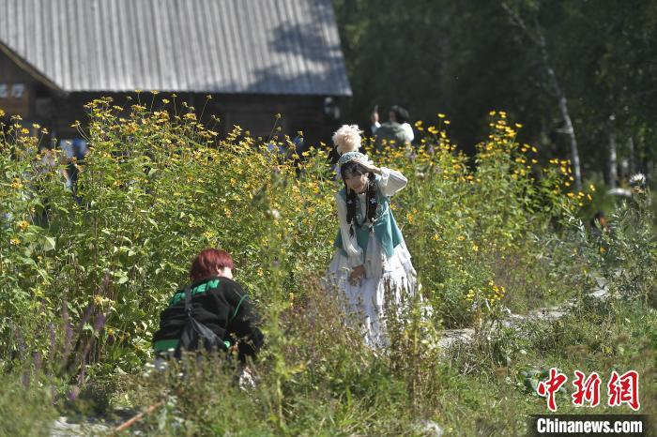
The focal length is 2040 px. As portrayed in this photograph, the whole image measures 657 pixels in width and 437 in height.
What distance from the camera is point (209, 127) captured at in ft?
140

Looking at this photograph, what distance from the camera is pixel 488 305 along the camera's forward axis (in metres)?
13.4

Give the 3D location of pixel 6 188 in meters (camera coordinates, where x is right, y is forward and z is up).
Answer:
(-1.88, 11.87, 0.17)

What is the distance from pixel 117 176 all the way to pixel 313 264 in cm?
182

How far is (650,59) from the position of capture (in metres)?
34.4

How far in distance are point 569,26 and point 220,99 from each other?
7290 millimetres

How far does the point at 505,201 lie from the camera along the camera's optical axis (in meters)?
18.2

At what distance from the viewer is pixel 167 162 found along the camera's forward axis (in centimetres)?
1315

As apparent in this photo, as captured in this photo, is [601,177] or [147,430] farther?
[601,177]

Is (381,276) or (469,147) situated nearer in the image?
(381,276)

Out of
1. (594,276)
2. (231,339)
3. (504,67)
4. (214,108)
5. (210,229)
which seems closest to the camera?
(231,339)

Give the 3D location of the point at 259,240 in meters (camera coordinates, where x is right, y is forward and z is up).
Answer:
(-0.43, 12.73, -0.14)

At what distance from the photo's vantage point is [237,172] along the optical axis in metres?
13.4

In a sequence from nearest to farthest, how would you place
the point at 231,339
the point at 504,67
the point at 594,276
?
the point at 231,339 < the point at 594,276 < the point at 504,67

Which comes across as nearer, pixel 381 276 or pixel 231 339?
pixel 231 339

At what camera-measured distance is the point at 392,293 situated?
38.6 feet

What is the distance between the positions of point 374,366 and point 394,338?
7.4 inches

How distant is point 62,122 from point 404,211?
84.3 feet

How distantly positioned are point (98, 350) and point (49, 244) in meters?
0.92

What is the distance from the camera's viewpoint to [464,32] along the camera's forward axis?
172 ft

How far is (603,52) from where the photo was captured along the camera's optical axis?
36.2 meters

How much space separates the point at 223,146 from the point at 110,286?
1.95 m

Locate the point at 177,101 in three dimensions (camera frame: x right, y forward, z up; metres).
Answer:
(-3.02, 40.91, 2.34)
